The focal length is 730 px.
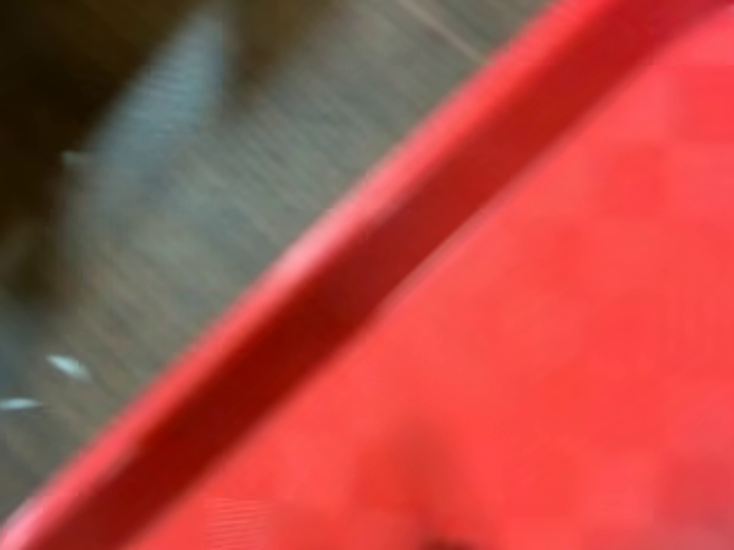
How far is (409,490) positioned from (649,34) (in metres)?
0.087

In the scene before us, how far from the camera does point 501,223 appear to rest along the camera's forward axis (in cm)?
12.7

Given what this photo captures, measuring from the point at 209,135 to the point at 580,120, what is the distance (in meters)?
0.065

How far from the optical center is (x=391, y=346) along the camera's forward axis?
128 millimetres

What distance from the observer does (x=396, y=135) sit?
0.130 meters

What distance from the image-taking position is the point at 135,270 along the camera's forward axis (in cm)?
13.3

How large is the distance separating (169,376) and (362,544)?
45 millimetres

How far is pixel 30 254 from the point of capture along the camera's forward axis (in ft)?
0.441

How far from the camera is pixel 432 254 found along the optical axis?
0.128 metres

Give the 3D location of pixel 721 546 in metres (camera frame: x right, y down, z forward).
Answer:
(0.061, 0.046, 0.121)

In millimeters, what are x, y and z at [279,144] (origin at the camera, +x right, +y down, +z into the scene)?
(-16, -23, 132)

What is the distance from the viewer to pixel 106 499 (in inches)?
4.94

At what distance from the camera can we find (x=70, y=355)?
0.133m

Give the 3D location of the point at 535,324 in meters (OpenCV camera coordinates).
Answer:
(0.029, 0.009, 0.126)

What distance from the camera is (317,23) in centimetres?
13.3

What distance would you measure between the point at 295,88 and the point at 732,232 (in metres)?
0.080

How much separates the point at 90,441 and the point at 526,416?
0.079m

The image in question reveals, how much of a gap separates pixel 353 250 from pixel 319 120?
28 mm
